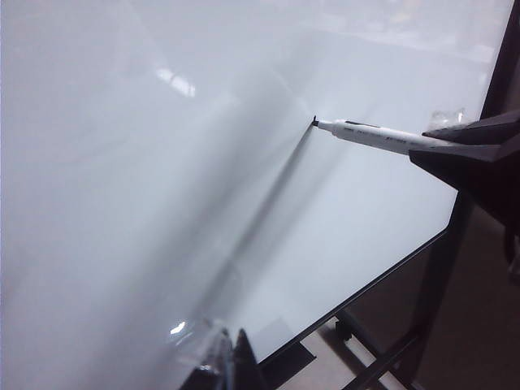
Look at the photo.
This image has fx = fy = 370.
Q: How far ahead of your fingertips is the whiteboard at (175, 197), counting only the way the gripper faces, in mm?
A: 165mm.
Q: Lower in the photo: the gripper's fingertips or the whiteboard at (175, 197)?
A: The gripper's fingertips.
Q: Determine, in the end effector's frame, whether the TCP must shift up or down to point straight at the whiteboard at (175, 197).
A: Down.
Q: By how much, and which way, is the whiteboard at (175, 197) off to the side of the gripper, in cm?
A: Left: 6cm.
